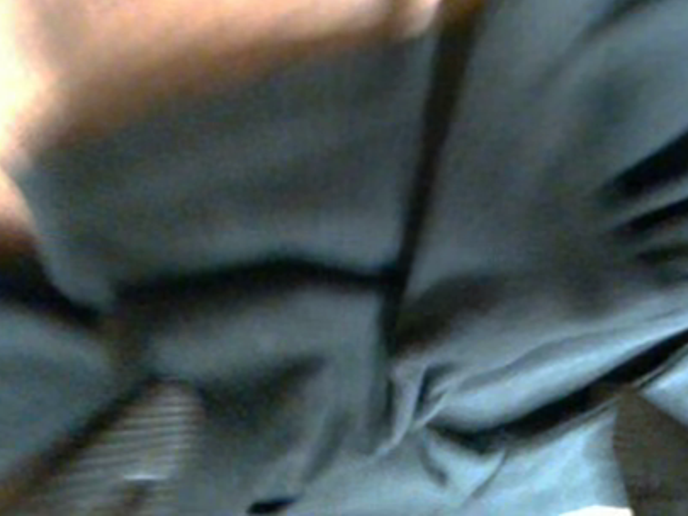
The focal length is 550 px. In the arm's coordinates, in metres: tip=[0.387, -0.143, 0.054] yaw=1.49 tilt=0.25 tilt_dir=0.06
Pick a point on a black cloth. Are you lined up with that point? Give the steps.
Black cloth: pixel (552, 204)
Where the gripper would land: (387, 218)
Error right in the image: about 0.040 m
Error up in the image: about 0.003 m
Image right, in the arm's axes = (cos(yaw), sin(yaw)) = (cos(1.49), sin(1.49)) = (0.081, 0.997)
Image up, in the arm's axes = (-sin(yaw), cos(yaw)) = (-0.997, 0.081)
Move = error right * image right + error up * image up = 0.040 * (0.081, 0.997) + 0.003 * (-0.997, 0.081) = (0.000, 0.040) m
New position = tip + move = (0.387, -0.143) + (0.000, 0.040) = (0.387, -0.103) m
Distance to move = sqrt(0.000^2 + 0.040^2) = 0.040 m
Lined up (within 0.02 m)? 0.040 >= 0.02, so no
